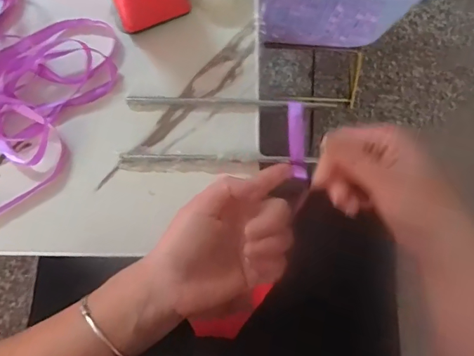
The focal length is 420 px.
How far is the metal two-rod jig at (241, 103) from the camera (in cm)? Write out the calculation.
Edge pixels: (127, 102), (345, 105)
Real span ≈ 18.6 cm
Apparent span = sqrt((345 - 127)^2 + (105 - 102)^2) = 218 px
Depth = focal length * real span / apparent span = 420 * 18.6 / 218 = 35.8 cm
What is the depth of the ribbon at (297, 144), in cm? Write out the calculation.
Edge pixels: (296, 101), (298, 178)
Real span ≈ 6.5 cm
Apparent span = sqrt((298 - 296)^2 + (178 - 101)^2) = 77 px
Depth = focal length * real span / apparent span = 420 * 6.5 / 77 = 35.5 cm
